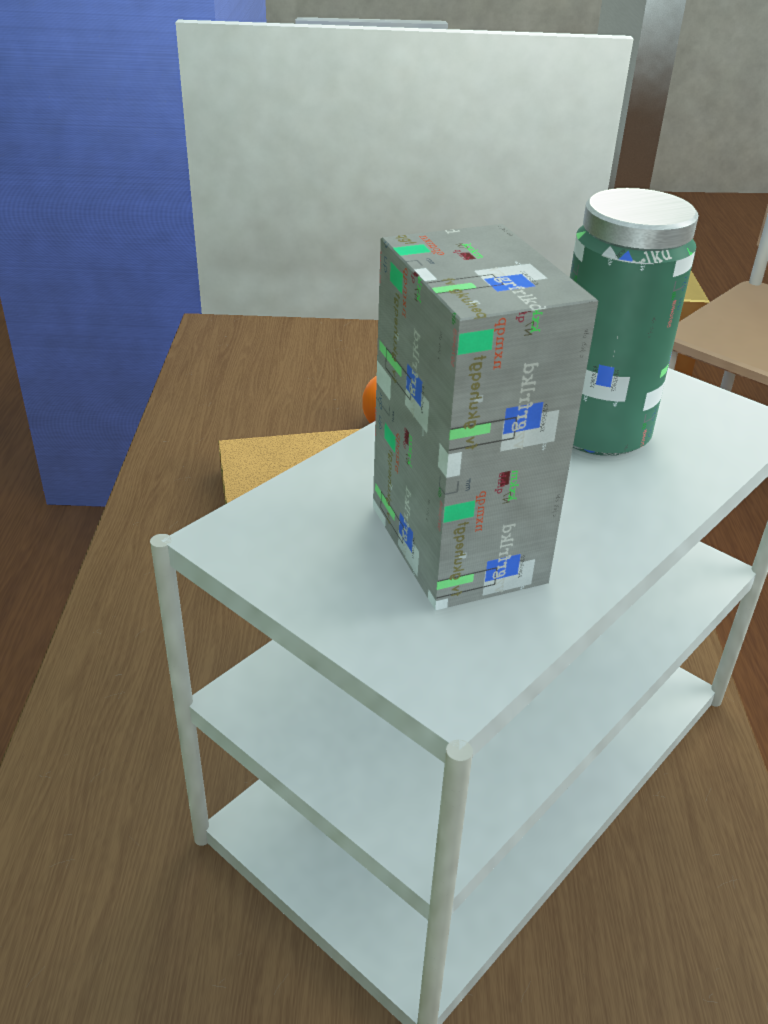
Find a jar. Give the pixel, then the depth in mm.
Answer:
(634,310), 561 mm

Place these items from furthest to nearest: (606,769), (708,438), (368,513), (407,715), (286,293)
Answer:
(286,293)
(606,769)
(708,438)
(368,513)
(407,715)

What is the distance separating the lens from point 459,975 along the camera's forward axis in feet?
2.052

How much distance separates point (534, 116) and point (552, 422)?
3.598 ft

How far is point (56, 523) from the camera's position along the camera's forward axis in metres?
2.224

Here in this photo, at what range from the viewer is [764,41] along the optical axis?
12.553 ft

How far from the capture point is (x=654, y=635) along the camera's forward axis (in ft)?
2.262

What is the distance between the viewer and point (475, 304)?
0.418 metres

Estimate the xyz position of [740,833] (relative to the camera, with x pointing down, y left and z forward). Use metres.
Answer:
(0.243, -0.270, 0.735)

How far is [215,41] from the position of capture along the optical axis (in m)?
1.354

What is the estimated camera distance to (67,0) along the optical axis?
163.1 centimetres

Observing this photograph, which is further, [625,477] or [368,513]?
[625,477]

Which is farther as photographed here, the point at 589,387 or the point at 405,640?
the point at 589,387

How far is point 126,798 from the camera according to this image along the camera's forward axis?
0.743m

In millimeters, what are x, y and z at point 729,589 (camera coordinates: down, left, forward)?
(58, -260, 731)

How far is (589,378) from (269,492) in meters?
0.207

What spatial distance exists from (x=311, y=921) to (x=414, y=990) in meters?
0.082

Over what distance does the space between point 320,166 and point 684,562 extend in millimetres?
954
